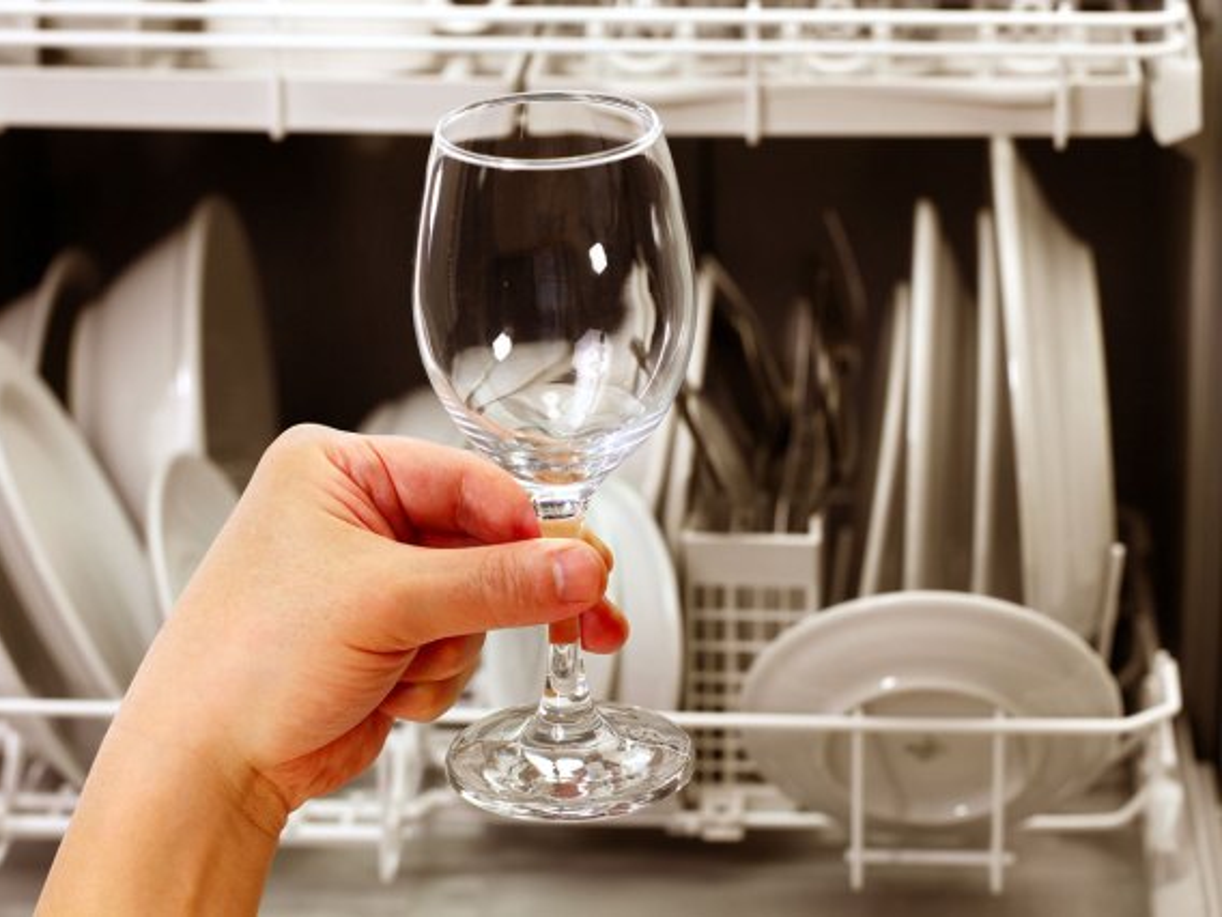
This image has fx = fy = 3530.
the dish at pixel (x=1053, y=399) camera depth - 1.39 m
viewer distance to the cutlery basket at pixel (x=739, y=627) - 1.42 m
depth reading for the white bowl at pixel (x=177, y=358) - 1.47 m
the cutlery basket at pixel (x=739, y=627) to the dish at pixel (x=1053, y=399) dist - 0.15 m
